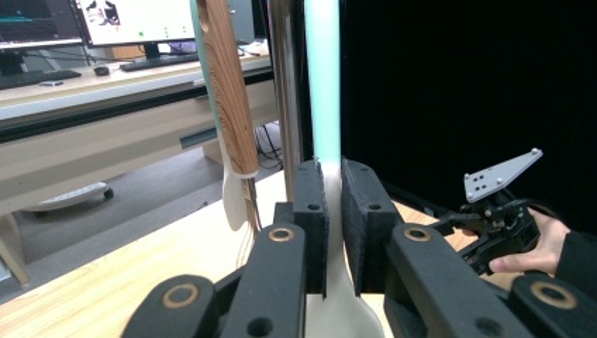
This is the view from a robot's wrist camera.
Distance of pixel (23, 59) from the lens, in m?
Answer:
Estimated at 1.516 meters.
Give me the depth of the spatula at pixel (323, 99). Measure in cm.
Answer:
9.7 centimeters from the camera.
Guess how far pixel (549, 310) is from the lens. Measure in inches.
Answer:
The camera is 2.0 inches from pixel (549, 310).
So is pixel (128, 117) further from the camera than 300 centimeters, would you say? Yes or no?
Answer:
No
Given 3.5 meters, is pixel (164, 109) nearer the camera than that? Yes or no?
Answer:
Yes
